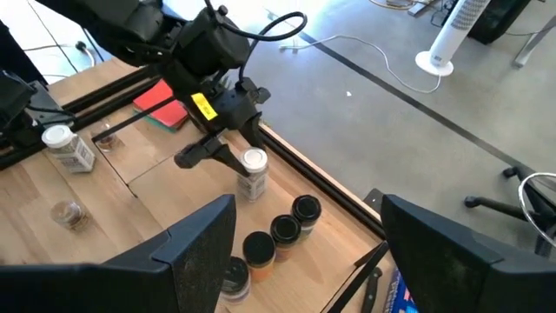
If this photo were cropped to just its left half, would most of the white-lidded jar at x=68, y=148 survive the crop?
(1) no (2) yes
2

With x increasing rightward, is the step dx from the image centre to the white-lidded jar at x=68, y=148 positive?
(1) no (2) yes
1

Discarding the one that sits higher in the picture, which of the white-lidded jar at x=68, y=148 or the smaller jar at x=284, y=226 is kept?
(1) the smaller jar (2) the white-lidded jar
1

